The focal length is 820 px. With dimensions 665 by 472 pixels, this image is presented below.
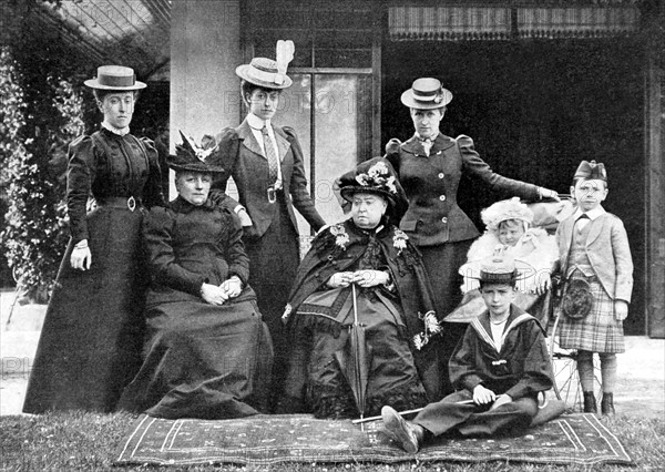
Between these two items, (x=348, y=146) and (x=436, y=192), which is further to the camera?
(x=348, y=146)

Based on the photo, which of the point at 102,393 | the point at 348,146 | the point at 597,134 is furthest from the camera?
the point at 597,134

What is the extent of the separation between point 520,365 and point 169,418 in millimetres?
2086

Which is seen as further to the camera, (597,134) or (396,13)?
(597,134)

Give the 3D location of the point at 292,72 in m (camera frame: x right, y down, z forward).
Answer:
(-0.35, -1.42, 7.14)

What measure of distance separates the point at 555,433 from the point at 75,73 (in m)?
5.22

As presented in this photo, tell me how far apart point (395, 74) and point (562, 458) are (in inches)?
190

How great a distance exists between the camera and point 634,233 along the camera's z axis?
28.0 feet

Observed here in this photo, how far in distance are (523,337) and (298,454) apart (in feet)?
4.76

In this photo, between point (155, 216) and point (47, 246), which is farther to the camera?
point (47, 246)

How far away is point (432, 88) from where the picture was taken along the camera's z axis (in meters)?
5.48

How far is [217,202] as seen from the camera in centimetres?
538

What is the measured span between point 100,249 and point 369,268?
1.71m

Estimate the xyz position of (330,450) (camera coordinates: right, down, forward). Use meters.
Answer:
(-0.01, 1.12, 4.30)

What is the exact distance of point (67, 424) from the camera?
4.81 metres

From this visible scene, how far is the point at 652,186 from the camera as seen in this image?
303 inches

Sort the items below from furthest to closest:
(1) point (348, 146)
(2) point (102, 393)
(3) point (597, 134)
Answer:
(3) point (597, 134)
(1) point (348, 146)
(2) point (102, 393)

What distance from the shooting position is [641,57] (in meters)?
7.91

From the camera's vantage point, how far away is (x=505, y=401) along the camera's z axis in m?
4.52

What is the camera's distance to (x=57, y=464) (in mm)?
4188

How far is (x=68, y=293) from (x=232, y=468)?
5.76 feet

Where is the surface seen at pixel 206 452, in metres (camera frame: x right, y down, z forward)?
(-0.66, 1.13, 4.29)

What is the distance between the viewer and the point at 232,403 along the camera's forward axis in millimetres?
4945
